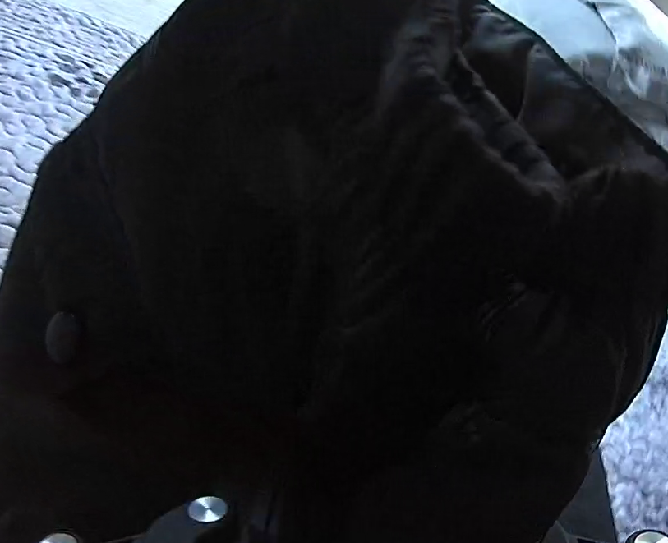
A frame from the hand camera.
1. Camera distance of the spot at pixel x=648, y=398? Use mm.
515
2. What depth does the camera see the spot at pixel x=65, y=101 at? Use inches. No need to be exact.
16
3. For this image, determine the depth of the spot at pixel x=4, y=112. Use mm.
351
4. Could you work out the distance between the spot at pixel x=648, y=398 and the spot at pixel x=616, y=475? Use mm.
171
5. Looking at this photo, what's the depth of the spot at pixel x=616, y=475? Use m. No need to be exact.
0.40
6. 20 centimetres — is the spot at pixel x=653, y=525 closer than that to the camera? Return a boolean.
False
